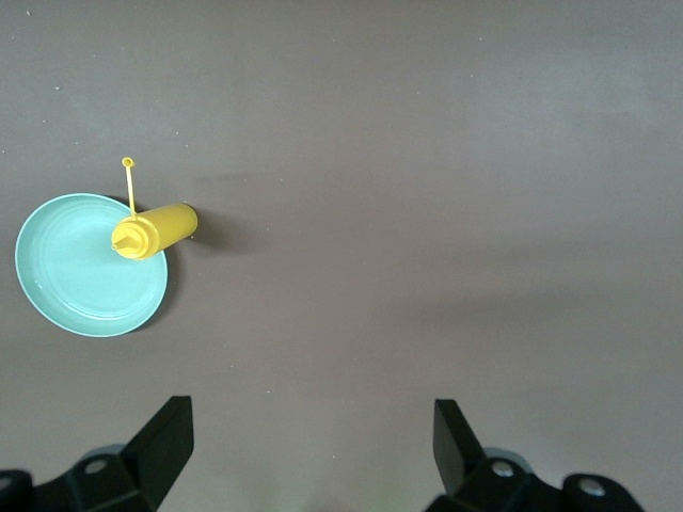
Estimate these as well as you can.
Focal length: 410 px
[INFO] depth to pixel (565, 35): 0.522 meters
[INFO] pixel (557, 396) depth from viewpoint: 0.622 meters
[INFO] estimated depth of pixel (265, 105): 0.531 meters
